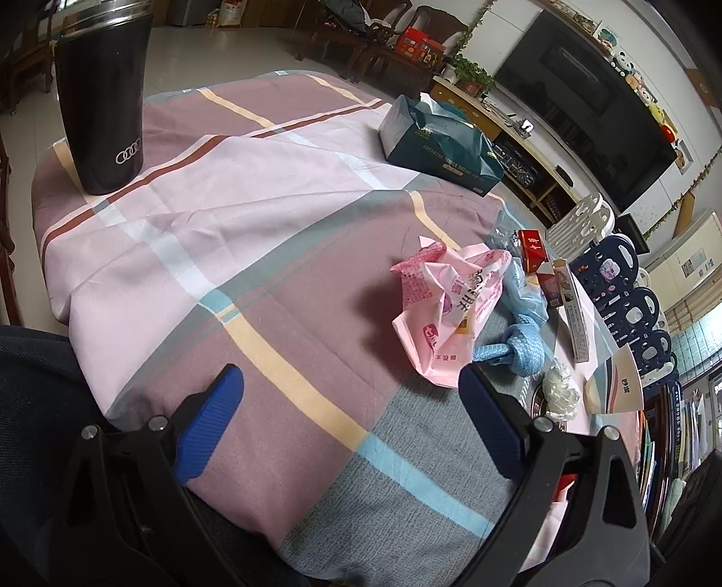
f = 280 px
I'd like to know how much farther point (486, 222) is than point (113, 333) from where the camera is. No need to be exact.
21 centimetres
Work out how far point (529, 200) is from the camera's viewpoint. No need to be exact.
186 centimetres
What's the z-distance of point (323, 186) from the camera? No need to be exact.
23 centimetres
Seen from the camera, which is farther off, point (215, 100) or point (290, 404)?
point (215, 100)
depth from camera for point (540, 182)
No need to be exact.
169 centimetres
